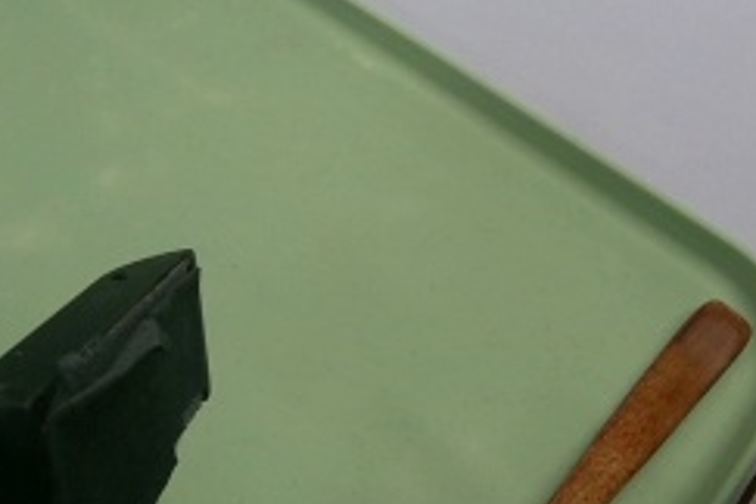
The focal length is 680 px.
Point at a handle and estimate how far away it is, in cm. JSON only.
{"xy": [620, 462], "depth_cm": 16.9}
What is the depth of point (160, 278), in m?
0.082
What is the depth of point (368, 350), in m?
0.192
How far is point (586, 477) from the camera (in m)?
0.166
